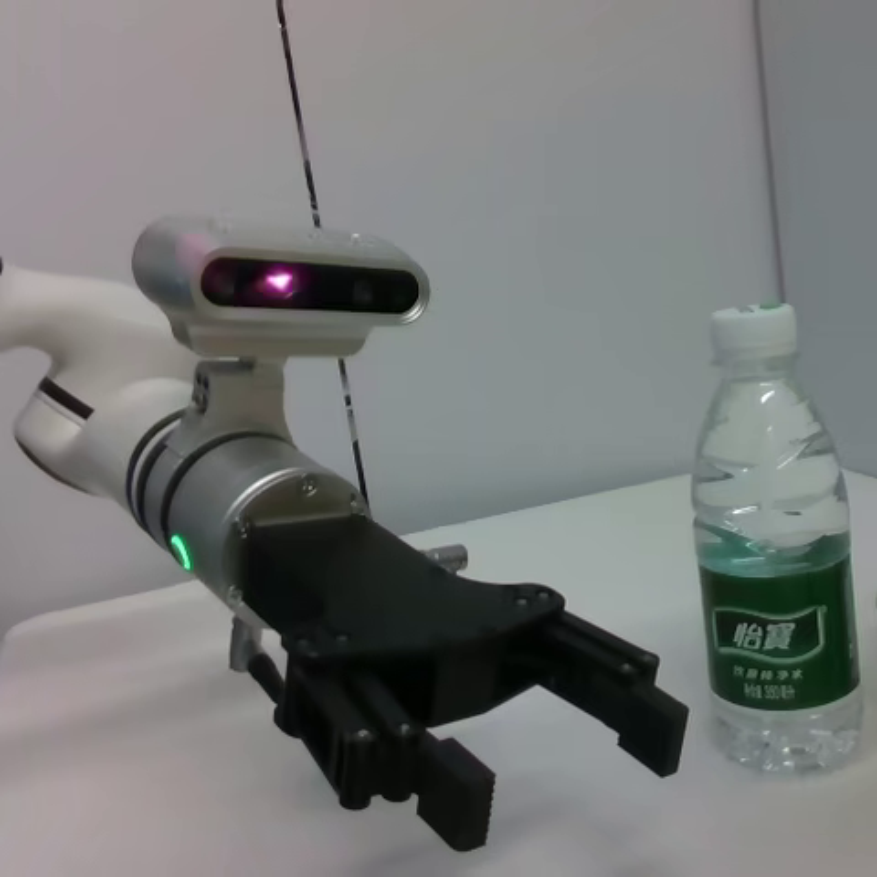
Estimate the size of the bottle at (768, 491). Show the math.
True size ≈ 17.9 cm
Edges: (756, 308), (789, 774)
Size in pixels = √((789 − 756)² + (774 − 308)²) = 467 px
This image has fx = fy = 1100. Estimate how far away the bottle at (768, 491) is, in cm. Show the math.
Distance from the camera = focal length × true size ÷ size in pixels = 1100 × 17.9 ÷ 467 = 42.2 cm
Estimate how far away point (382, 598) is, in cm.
32.4
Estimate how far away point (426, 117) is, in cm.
80.7
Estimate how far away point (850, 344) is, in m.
0.831
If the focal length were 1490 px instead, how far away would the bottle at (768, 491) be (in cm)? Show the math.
Distance from the camera = focal length × true size ÷ size in pixels = 1490 × 17.9 ÷ 467 = 57.1 cm
